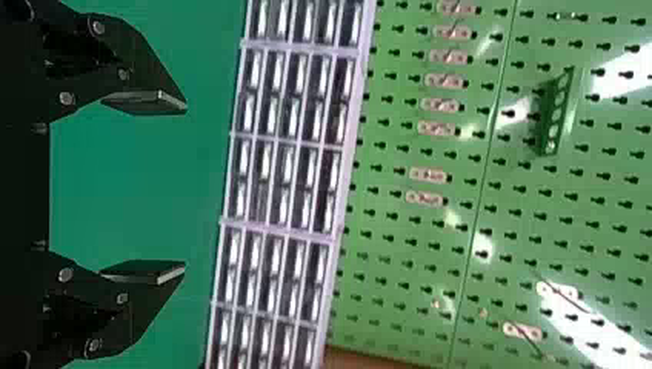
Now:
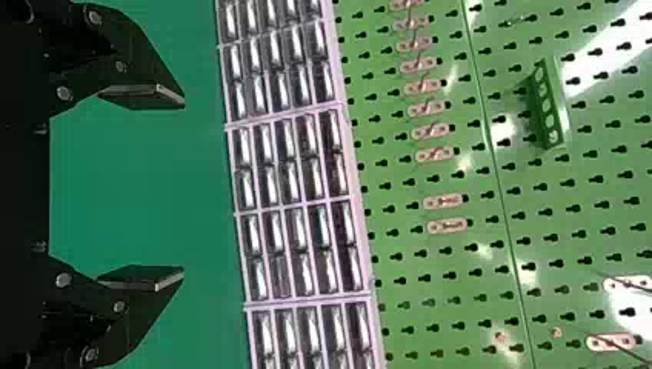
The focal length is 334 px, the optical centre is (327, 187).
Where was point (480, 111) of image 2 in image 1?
[493, 100]
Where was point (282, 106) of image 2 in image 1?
[302, 38]
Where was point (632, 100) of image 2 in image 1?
[638, 133]
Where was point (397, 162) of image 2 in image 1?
[398, 125]
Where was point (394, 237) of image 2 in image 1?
[373, 194]
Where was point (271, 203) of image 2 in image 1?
[267, 132]
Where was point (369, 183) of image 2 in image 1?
[366, 138]
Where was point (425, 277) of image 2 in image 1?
[389, 237]
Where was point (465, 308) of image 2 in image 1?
[414, 272]
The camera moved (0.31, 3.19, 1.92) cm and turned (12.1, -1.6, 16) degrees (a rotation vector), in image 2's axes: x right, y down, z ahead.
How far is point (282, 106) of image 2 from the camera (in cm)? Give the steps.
In image 1: (302, 38)
Lens distortion: small
With the camera's turn undone = (302, 38) rotated by (-12.1, 1.6, -16) degrees = (285, 126)
Disparity in y = 126 - 106 = 20 px
Pixels from centre = 126 - 187 = -61 px
Depth = (focal length × move down - pixels from centre × move ahead) / disparity = (334 × 3.19 - (-61) × 1.92) / 20 = (1065.46 - (-117.12)) / 20 = 1182.58 / 20 = 59.1 cm
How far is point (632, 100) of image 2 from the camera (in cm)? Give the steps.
In image 1: (638, 133)
Lens distortion: small
With the camera's turn undone = (638, 133) rotated by (-12.1, 1.6, -16) degrees = (626, 119)
Disparity in y = 119 - 100 = 19 px
Pixels from centre = 119 - 187 = -68 px
Depth = (focal length × move down - pixels from centre × move ahead) / disparity = (334 × 3.19 - (-68) × 1.92) / 19 = (1065.46 - (-130.56)) / 19 = 1196.02 / 19 = 62.9 cm
